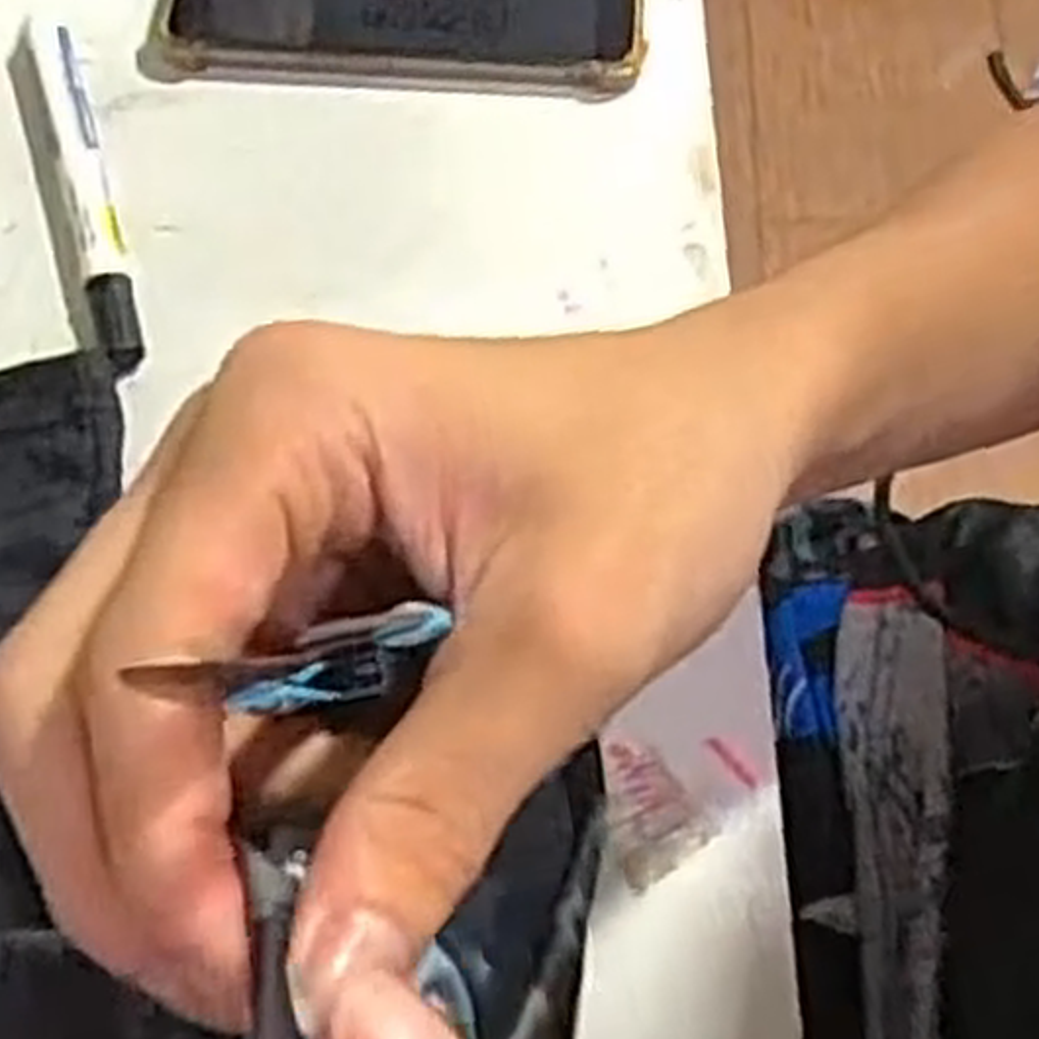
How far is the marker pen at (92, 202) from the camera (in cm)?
49.5
